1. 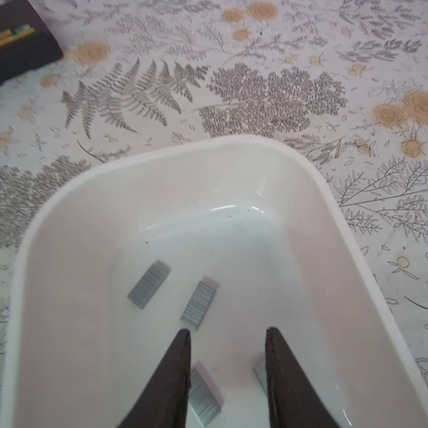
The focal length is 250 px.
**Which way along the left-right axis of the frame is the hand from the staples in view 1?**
right

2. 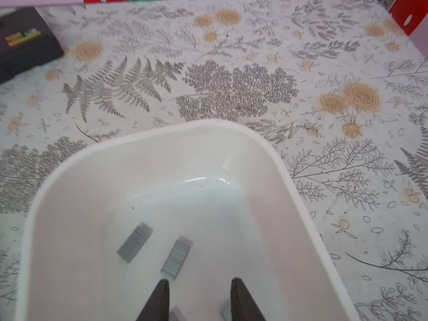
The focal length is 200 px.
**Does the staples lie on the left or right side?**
left

